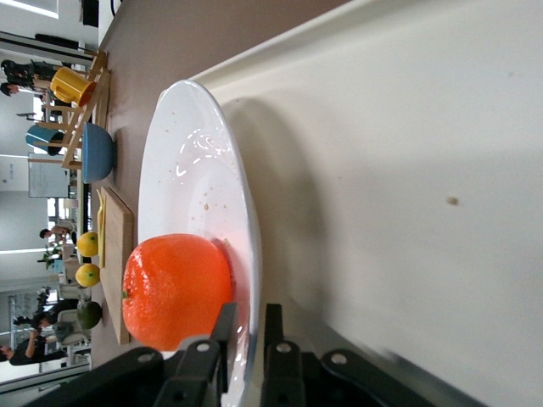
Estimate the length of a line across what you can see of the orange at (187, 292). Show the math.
True size ≈ 6.5 cm
Opposite edges: (123, 292), (233, 292)
Apparent size = 233 − 123 = 110 px
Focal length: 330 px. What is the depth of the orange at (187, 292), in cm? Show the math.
Depth = focal length × true size / apparent size = 330 × 6.5 / 110 = 19.5 cm
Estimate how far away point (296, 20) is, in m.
0.169
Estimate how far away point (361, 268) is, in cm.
12.7
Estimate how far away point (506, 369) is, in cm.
8.5
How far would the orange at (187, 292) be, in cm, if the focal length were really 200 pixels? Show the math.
Depth = focal length × true size / apparent size = 200 × 6.5 / 110 = 11.8 cm
